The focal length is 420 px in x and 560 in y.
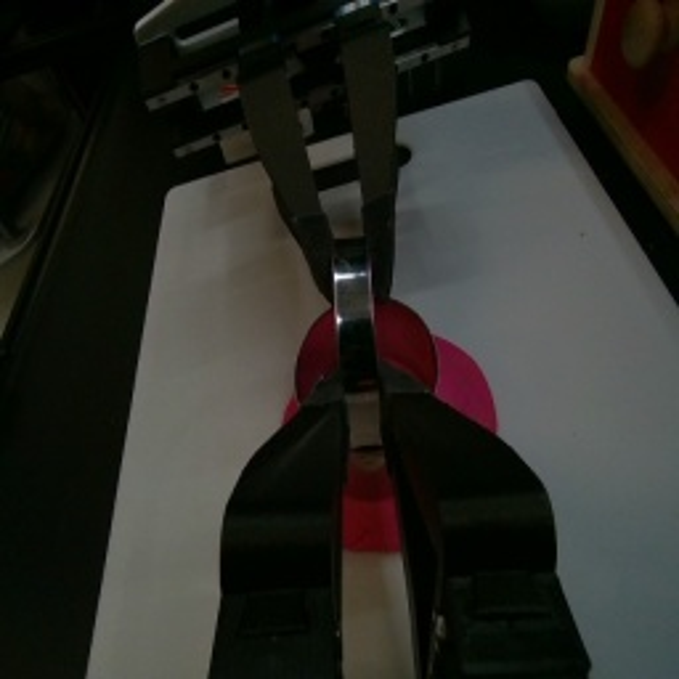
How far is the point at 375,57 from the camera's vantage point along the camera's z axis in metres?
0.180

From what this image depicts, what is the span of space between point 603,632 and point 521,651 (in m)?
0.117

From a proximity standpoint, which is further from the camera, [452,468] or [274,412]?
[274,412]

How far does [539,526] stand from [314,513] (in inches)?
1.53

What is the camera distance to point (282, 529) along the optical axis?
0.234 ft

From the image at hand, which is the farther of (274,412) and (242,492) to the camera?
(274,412)

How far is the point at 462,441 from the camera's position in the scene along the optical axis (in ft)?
0.295

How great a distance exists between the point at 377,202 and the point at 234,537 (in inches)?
5.39

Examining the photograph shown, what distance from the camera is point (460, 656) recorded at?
6.7cm

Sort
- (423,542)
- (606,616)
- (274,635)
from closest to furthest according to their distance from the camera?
(274,635)
(423,542)
(606,616)

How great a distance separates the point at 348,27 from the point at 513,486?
164 millimetres

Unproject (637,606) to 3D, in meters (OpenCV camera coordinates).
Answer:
(0.109, 0.073, 0.151)

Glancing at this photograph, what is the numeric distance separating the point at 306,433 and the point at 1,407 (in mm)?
253

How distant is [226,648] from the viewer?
6.5cm

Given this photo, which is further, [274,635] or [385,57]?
[385,57]

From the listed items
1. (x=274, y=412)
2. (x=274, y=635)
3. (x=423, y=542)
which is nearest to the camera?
(x=274, y=635)

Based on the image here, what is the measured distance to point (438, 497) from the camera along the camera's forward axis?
75 mm

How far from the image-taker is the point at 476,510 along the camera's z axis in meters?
0.072

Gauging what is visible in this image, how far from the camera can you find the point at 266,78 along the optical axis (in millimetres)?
181

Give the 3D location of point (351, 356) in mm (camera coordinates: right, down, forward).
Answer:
(3, 4, 119)

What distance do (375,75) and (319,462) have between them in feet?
0.470

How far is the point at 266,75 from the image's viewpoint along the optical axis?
18.1 cm

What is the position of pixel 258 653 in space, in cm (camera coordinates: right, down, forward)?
(-1.3, 3.7, 6.5)
